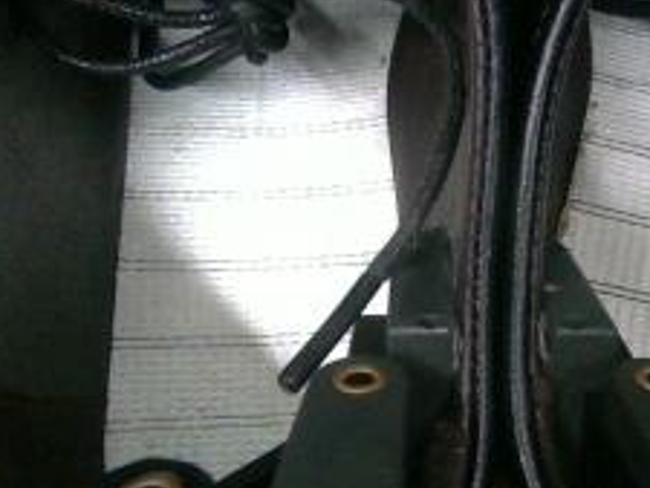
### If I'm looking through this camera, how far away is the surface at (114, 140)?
Its depth is about 7.3 inches.

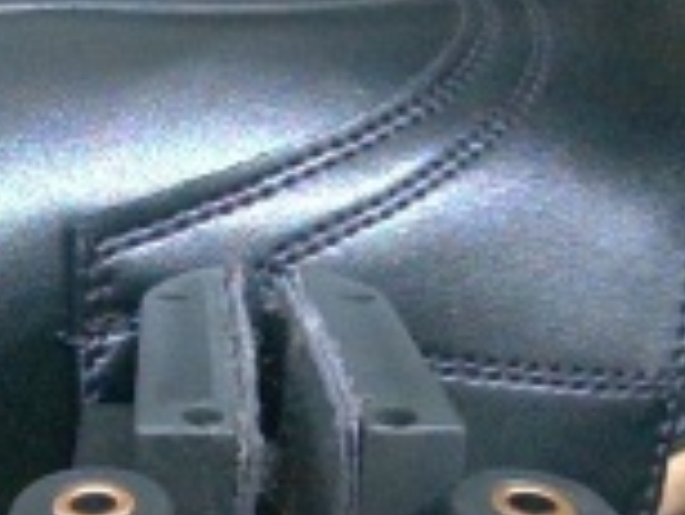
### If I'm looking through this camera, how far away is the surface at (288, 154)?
Its depth is about 4.2 inches.

